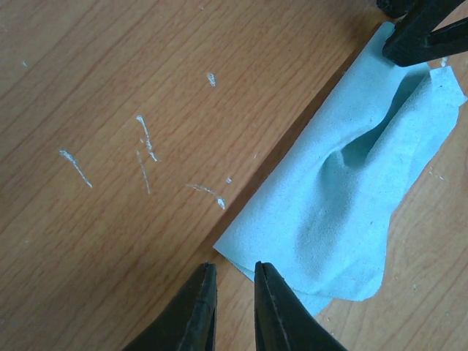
> hmm, the cloth @ [351, 198]... left of my hand or right?
right
> Distance the end effector must still advance to come level with the cloth @ [351, 198]? Give it in m. Just the number.
0.032
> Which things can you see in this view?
I can see a crumpled light blue cloth on a brown tabletop, with black gripper fingers at the bottom and black gripper-like parts at the top right.
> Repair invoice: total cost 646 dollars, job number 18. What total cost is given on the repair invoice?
646 dollars
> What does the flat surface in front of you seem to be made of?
Wood
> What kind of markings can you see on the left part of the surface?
Short whitish scratch-like marks
